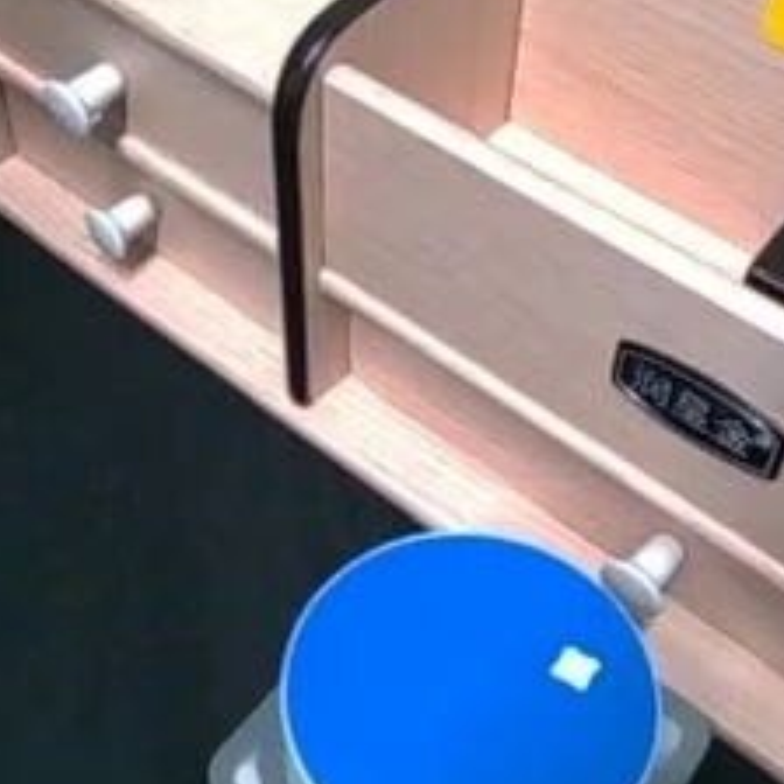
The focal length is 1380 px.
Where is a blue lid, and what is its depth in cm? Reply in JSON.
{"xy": [467, 694], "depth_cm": 19.5}
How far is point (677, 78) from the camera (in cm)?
24.5
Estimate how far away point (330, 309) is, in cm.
27.1
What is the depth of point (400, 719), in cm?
19.3
